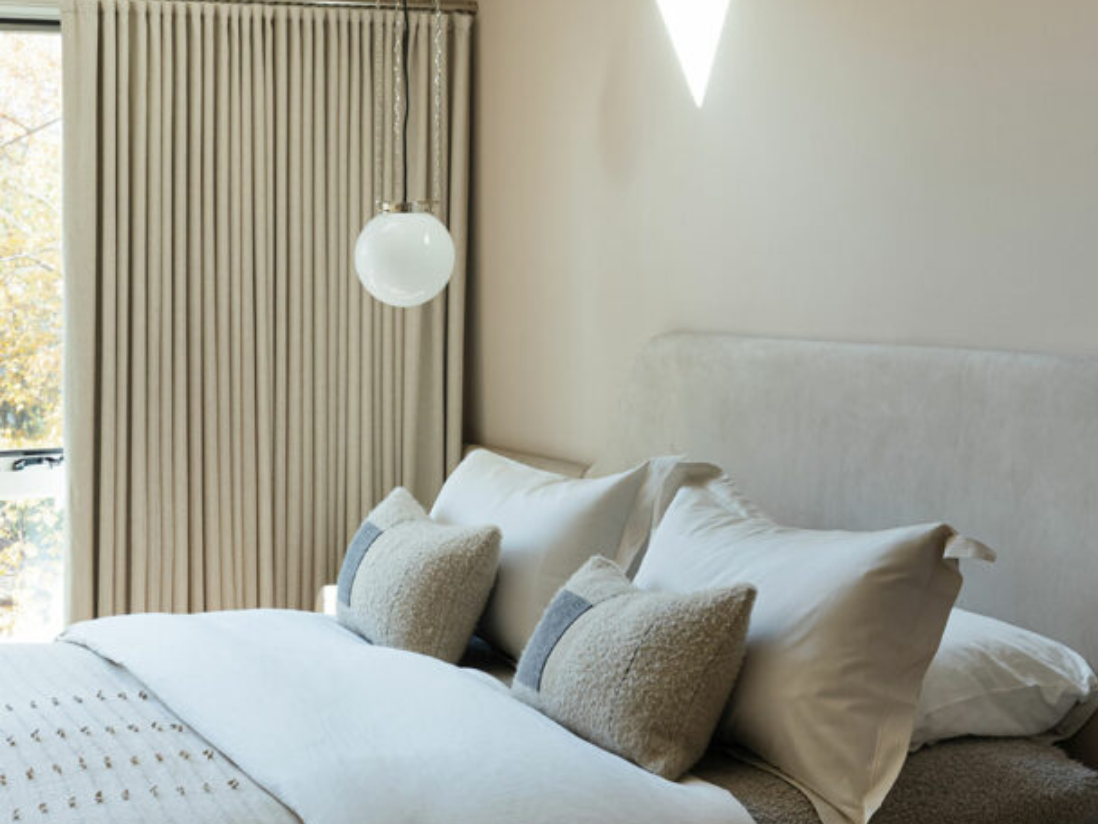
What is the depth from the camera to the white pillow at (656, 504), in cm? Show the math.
Opposite edges: (716, 465), (623, 572)
Real size across the view ~ 25.2 cm
Size in pixels = sqrt((716 - 623)**2 + (572 - 465)**2) = 142 px
Focal length ~ 1910 px
Distance = focal length * real size / size in pixels = 1910 * 25.2 / 142 = 339.0 cm
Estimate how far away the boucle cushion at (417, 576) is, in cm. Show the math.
Opposite edges: (408, 491), (350, 630)
Real size across the view ~ 26.9 cm
Size in pixels = sqrt((408 - 350)**2 + (630 - 491)**2) = 151 px
Distance = focal length * real size / size in pixels = 1910 * 26.9 / 151 = 340.3 cm
